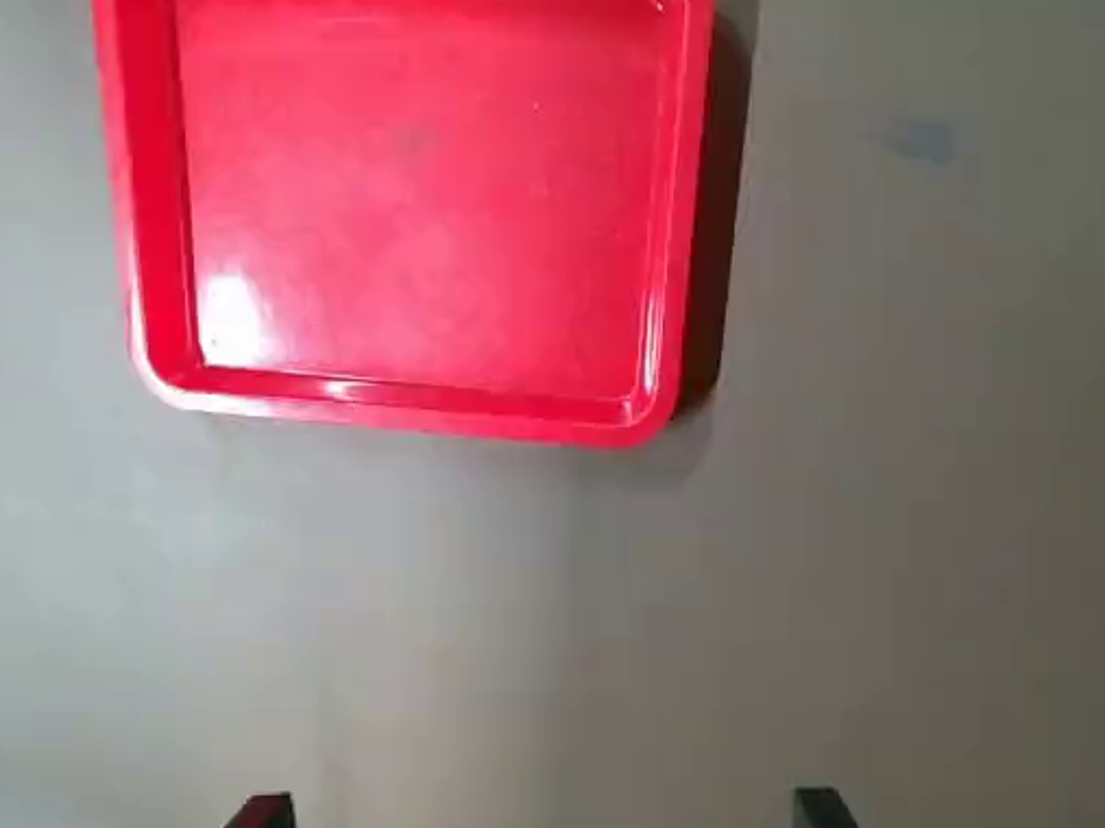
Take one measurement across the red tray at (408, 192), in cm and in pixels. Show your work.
Physical size ≈ 32.8 cm
Edge pixels: (118, 210), (694, 210)
Apparent size = 694 - 118 = 576 px
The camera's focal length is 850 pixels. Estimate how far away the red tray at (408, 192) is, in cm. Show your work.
Depth = focal length · physical size / apparent size = 850 · 32.8 / 576 = 48.4 cm
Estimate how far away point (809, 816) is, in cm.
12.7
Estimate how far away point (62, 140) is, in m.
0.502
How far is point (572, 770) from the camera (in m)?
0.586
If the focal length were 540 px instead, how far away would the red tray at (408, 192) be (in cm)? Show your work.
Depth = focal length · physical size / apparent size = 540 · 32.8 / 576 = 30.8 cm
